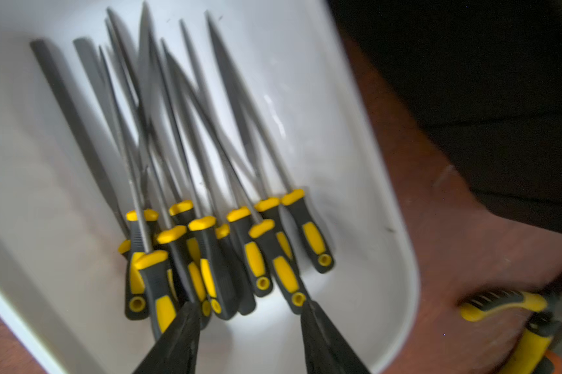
| in-plane offset from the tool axis to the white storage box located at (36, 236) | Left: 106 mm and up: 24 mm. |
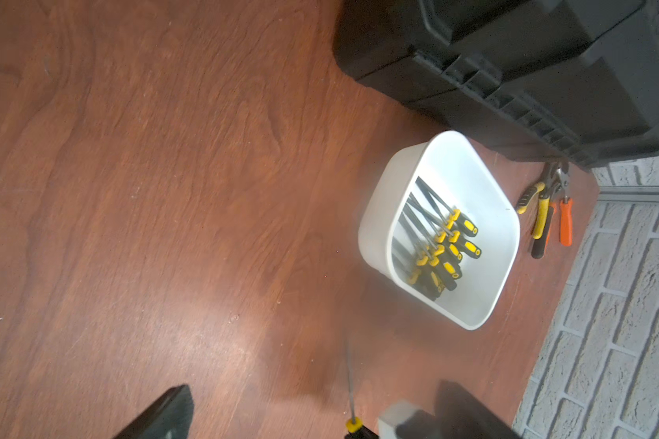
| in-plane offset from the tool axis to the white storage box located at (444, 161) | Right: 160 mm and up: 23 mm. |
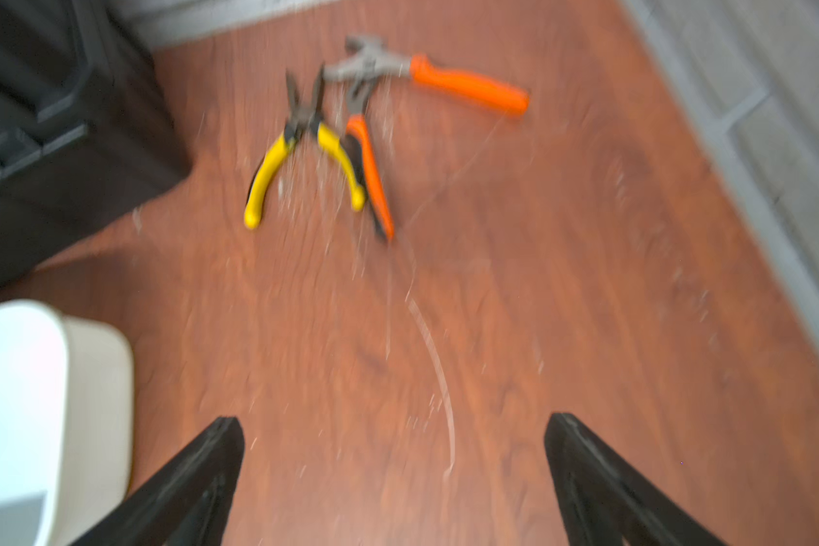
| in-plane offset from the tool axis to the black toolbox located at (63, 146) | Left: 226 mm and up: 49 mm. |
